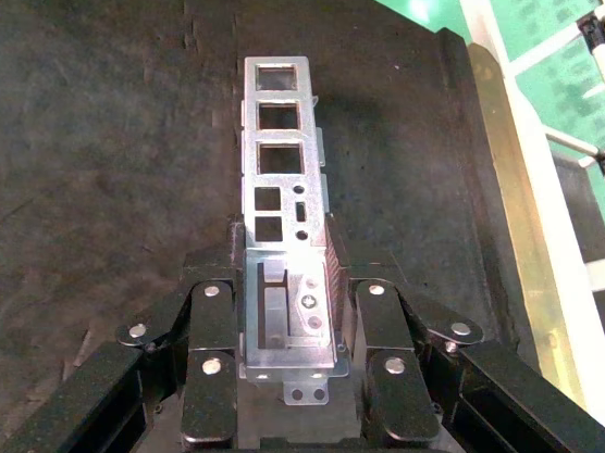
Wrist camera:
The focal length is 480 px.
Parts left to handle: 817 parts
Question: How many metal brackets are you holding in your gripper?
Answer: One

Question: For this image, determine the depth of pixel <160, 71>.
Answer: ~18.8 cm.

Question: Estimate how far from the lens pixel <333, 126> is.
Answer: ~24.5 cm.

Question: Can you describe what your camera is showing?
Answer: A black gripper is holding a silver metal bracket with square cutouts over a dark, worn surface, with a pale edge and a green area on the right.

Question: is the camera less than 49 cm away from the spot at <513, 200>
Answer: Yes.

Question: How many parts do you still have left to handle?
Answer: I have 817 parts left to handle.

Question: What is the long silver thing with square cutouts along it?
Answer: A sheet metal bracket

